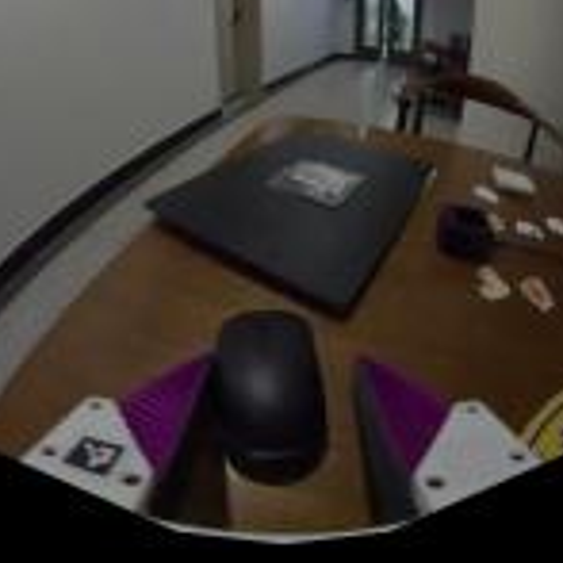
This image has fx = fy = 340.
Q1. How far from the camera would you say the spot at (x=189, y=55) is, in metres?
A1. About 1.997 metres from the camera.

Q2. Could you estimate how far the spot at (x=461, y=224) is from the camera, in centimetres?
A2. 29.8 centimetres from the camera.

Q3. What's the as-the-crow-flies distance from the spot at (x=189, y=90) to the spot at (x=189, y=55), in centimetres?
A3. Straight line: 27.7 centimetres.

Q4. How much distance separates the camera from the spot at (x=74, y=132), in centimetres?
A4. Roughly 139.5 centimetres from the viewpoint.

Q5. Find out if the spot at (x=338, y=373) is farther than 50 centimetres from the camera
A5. no

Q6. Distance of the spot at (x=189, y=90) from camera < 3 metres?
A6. yes

